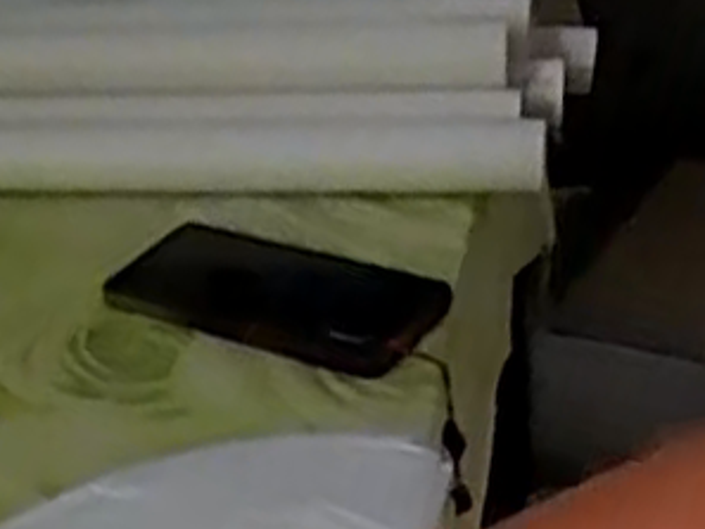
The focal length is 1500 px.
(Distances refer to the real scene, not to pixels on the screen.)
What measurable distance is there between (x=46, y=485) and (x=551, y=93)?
38.0 cm

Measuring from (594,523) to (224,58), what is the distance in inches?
22.14

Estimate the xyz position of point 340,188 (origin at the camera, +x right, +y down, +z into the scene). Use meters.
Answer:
(-0.007, -0.041, 0.830)

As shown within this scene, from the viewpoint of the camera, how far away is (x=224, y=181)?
2.745ft

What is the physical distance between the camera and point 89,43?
2.849 feet

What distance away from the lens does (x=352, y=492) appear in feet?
1.939

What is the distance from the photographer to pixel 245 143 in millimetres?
838

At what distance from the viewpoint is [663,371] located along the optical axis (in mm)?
1192

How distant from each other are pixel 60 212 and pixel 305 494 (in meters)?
0.307

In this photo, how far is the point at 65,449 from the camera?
0.648 m

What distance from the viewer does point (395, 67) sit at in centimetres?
84.7

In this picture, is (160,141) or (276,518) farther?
(160,141)

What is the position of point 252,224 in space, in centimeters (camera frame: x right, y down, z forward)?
(-5.6, -2.2, 83.4)

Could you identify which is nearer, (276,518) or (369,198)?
(276,518)

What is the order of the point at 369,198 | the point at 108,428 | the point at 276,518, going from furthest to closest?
1. the point at 369,198
2. the point at 108,428
3. the point at 276,518

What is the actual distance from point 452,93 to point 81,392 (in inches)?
11.19

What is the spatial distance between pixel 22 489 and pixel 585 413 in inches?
27.22

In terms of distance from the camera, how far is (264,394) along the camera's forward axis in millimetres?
680

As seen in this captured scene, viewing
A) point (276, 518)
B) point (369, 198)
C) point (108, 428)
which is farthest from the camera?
point (369, 198)

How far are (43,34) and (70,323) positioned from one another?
0.712 feet

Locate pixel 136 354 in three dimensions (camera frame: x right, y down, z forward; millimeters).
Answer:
(-103, 43, 707)

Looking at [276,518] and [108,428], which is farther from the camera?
[108,428]

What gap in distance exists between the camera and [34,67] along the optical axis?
0.882 metres
